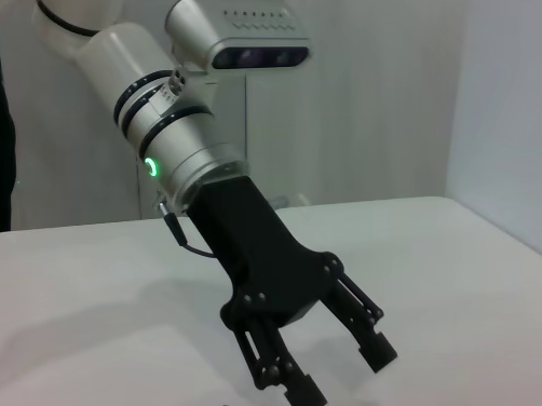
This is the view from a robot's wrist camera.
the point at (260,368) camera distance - 14.1in
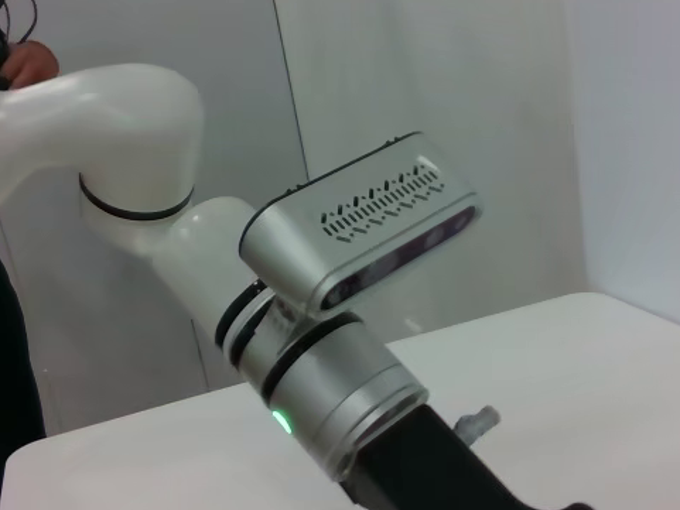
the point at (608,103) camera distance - 31.2in
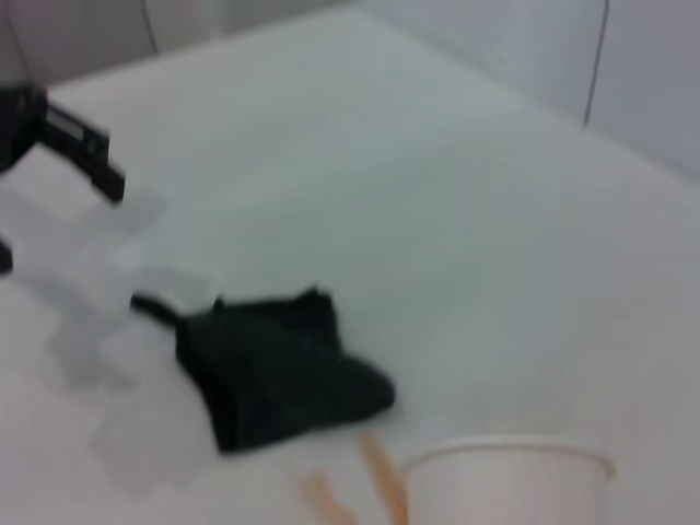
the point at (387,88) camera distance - 25.6in
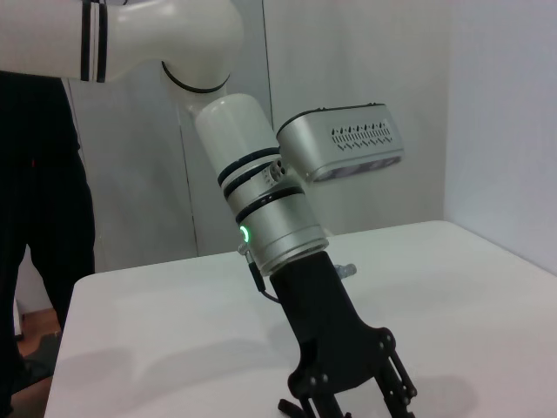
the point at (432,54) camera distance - 40.4in
